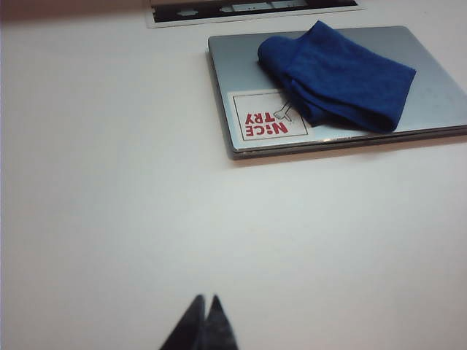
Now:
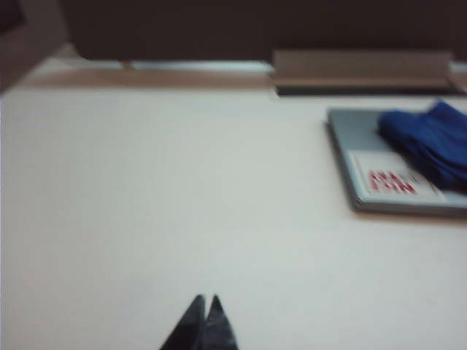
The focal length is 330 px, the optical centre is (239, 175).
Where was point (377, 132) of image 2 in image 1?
[258, 63]
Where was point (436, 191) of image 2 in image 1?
[307, 127]
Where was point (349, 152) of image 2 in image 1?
[227, 94]
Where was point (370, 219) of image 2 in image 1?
[247, 165]
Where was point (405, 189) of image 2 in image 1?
[278, 129]
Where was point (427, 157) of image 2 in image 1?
[299, 93]
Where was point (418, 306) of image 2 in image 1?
[283, 248]
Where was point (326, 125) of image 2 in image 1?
[209, 57]
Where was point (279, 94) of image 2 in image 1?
[156, 18]
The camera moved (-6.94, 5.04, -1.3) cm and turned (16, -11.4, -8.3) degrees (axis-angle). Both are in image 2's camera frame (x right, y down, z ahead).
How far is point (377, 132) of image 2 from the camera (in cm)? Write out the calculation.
Same point in image 1: (258, 63)
Lens distortion: small
Corrected for the turn = (258, 63) rotated by (-16, 11.4, 8.3) degrees = (332, 166)
Parallax in x = 332 - 377 = -45 px
Pixels from centre = 332 - 239 = 93 px
Depth = (focal length * move right - pixels from centre * move ahead) / parallax = (330 * (-6.94) - 93 * (-1.3)) / (-45) = (-2290.2 - (-120.9)) / (-45) = -2169.3 / (-45) = 48.2 cm
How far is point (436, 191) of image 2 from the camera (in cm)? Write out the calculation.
Same point in image 1: (307, 127)
Lens distortion: small
Corrected for the turn = (307, 127) rotated by (-16, 11.4, 8.3) degrees = (380, 236)
Parallax in x = 380 - 436 = -56 px
Pixels from centre = 380 - 239 = 141 px
Depth = (focal length * move right - pixels from centre * move ahead) / parallax = (330 * (-6.94) - 141 * (-1.3)) / (-56) = (-2290.2 - (-183.3)) / (-56) = -2106.9 / (-56) = 37.6 cm
